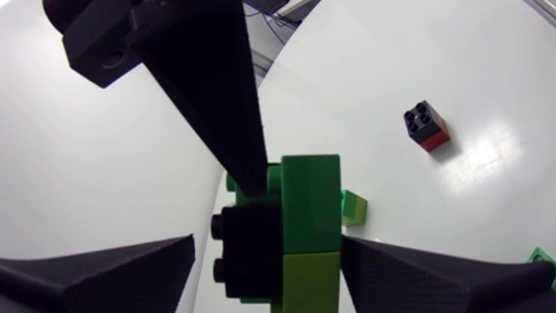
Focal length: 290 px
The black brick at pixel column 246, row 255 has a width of 1.9 cm.
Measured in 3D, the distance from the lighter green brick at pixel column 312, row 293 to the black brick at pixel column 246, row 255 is 2.5 cm.
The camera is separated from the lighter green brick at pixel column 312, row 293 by 8.7 cm.
